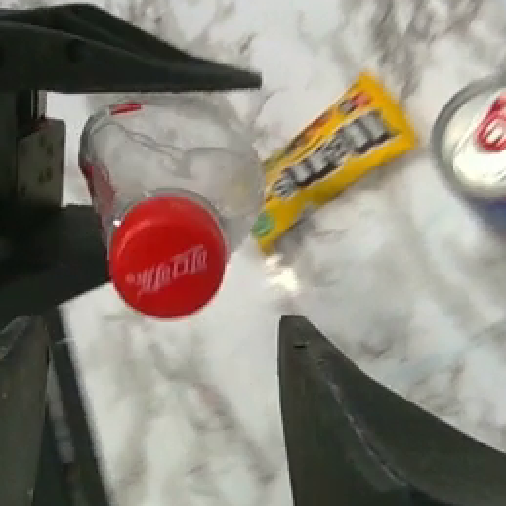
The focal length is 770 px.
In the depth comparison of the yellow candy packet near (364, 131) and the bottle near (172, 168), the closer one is the bottle.
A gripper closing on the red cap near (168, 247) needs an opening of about 29 mm.
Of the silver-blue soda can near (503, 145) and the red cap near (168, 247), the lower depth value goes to the red cap.
